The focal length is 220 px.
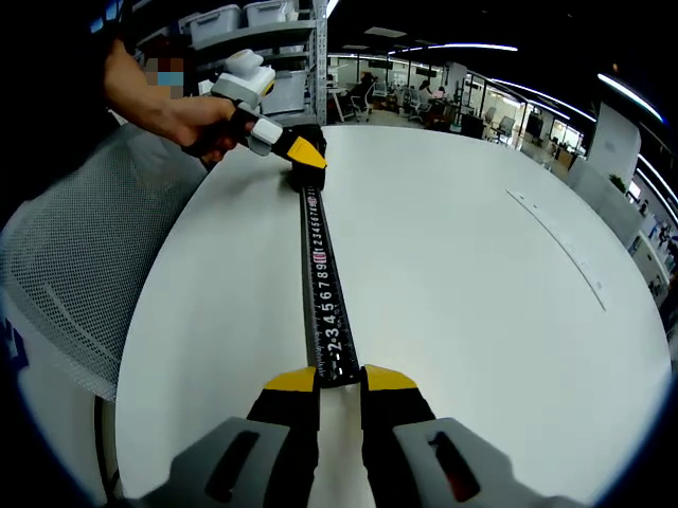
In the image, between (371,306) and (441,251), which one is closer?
(371,306)

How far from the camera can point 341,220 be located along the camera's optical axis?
248mm

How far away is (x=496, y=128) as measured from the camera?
369.8cm

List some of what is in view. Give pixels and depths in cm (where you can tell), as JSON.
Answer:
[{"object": "black blade", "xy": [320, 287], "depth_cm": 16.7}, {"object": "white power strip", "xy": [569, 246]}]

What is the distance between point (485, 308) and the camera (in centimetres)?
16.6

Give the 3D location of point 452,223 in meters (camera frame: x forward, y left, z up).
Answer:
(0.251, -0.135, 0.046)

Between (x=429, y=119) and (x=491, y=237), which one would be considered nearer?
(x=491, y=237)

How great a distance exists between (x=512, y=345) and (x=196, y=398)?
0.813ft

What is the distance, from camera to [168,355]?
12.8 centimetres

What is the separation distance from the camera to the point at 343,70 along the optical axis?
403.0cm

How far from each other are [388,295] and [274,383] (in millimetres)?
118

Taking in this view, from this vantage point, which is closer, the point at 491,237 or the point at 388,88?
the point at 491,237

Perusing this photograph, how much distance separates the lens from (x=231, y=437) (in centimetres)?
4.5

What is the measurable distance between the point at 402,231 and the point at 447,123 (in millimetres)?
4869

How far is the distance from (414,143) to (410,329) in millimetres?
505

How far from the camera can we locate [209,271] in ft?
0.628

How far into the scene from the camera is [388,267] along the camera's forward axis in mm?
199

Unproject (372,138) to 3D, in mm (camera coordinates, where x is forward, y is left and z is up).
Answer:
(503, -73, 312)
